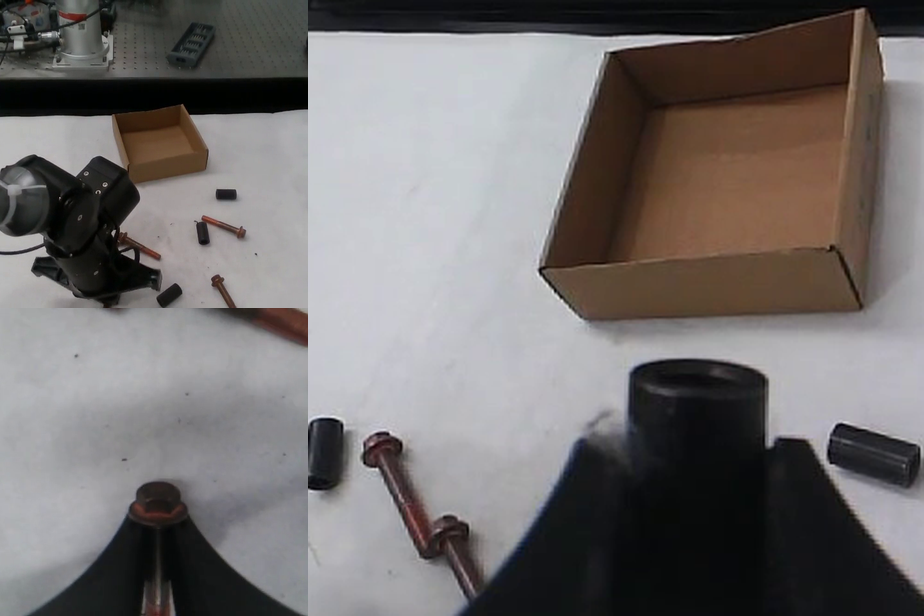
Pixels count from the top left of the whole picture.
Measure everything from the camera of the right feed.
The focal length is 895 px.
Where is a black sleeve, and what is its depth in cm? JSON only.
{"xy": [697, 511], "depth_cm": 10.5}
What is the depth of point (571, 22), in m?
0.627
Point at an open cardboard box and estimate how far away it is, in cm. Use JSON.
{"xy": [726, 278], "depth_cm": 40.3}
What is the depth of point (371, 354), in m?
0.506
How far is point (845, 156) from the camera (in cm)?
39.8
